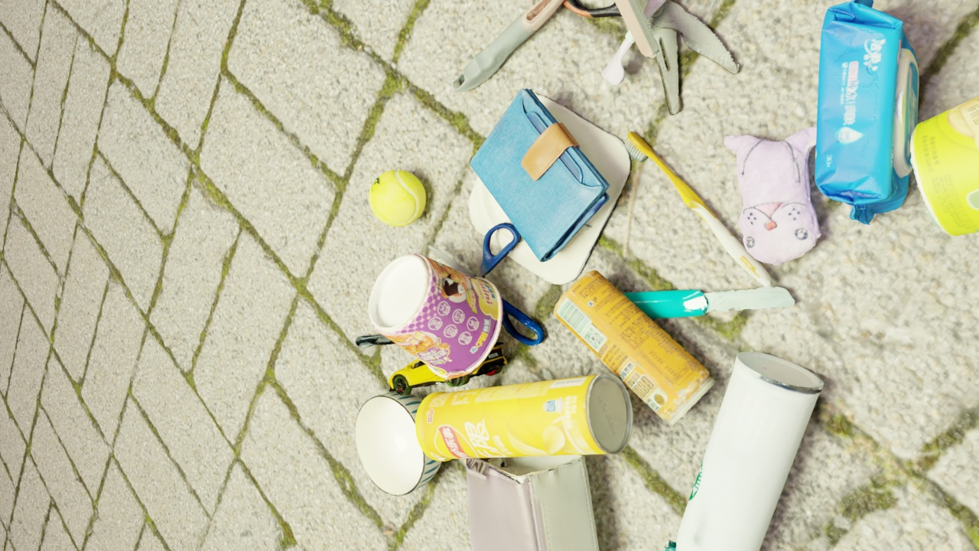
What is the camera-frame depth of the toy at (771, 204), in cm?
55.5
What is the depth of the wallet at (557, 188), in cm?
65.9
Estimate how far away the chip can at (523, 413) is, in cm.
66.2
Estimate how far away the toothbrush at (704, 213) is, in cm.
60.9
